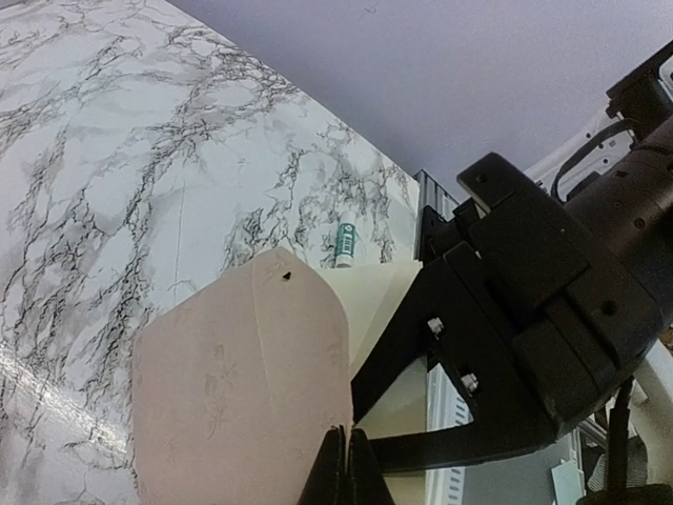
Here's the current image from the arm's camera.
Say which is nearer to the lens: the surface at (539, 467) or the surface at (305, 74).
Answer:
the surface at (539, 467)
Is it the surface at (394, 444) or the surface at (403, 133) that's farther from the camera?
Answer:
the surface at (403, 133)
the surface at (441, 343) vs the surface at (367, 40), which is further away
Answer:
the surface at (367, 40)
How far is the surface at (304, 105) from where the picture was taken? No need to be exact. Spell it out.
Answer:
fifty-three centimetres
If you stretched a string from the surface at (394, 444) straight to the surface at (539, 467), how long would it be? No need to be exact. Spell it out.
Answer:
fifty-five centimetres
